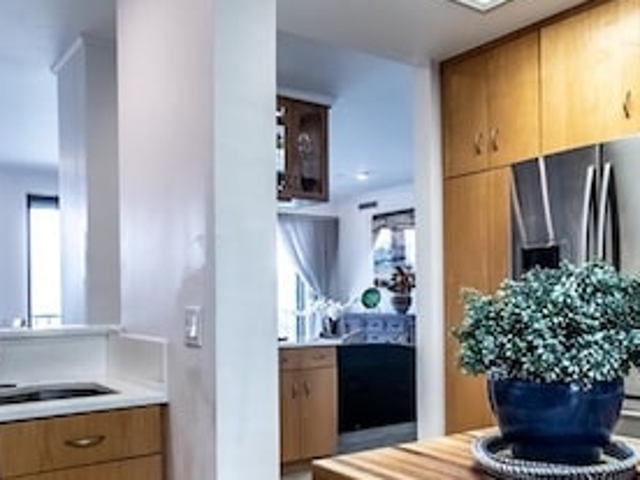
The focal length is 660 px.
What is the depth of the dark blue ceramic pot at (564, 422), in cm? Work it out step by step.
Opposite edges: (489, 395), (623, 399)
Physical size ≈ 21.1 cm
Size in pixels = sqrt((623 - 489)^2 + (399 - 395)^2) = 134 px
Depth = focal length * physical size / size in pixels = 660 * 21.1 / 134 = 103.9 cm
